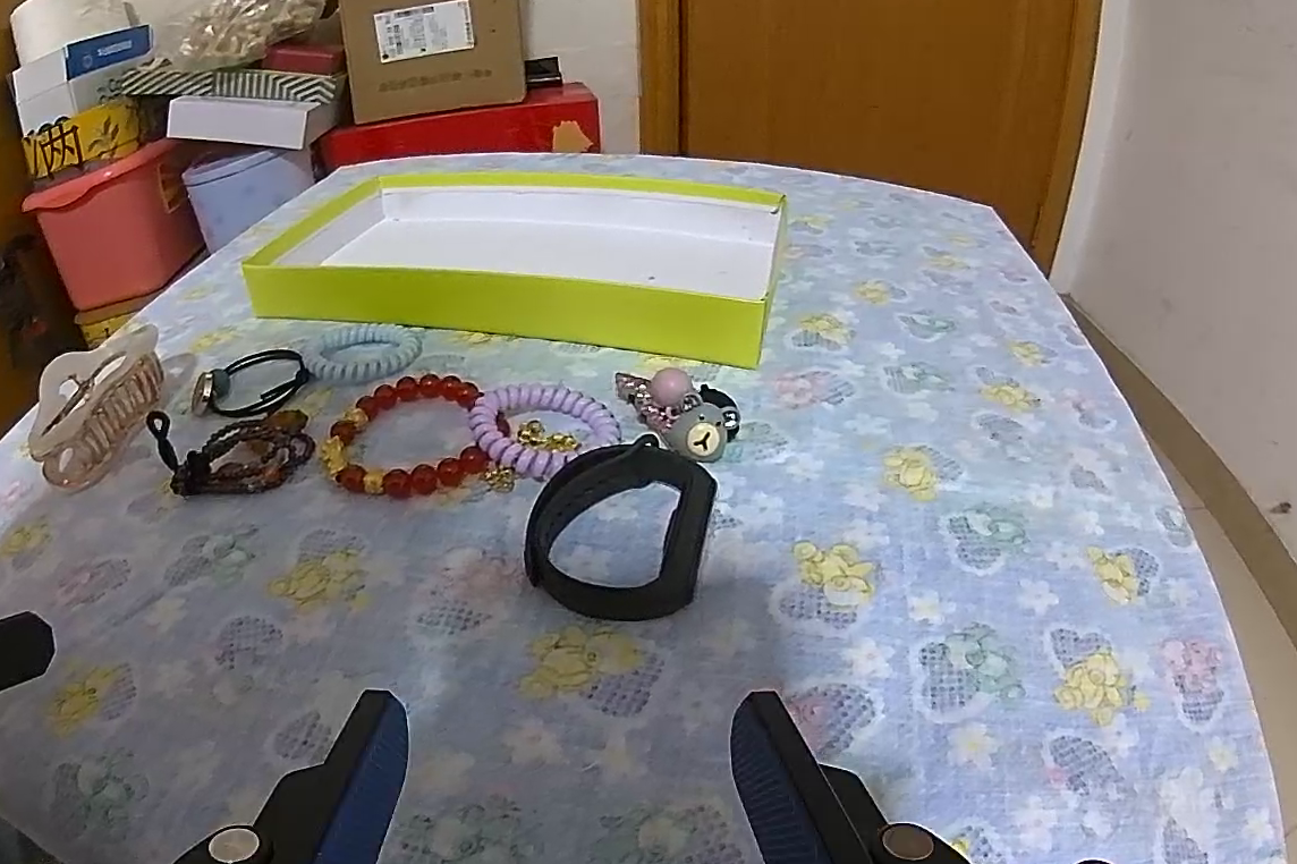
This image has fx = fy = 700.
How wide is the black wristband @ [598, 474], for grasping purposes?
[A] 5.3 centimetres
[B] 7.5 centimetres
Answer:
A
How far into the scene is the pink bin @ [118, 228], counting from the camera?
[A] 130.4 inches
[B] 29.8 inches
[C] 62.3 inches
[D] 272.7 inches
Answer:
B
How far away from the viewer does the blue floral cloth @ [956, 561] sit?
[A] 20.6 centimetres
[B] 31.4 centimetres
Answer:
A
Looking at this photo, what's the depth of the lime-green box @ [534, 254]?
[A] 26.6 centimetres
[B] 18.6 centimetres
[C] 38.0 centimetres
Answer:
C
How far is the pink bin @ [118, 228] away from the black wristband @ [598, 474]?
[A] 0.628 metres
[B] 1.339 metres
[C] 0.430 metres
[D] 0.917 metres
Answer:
D
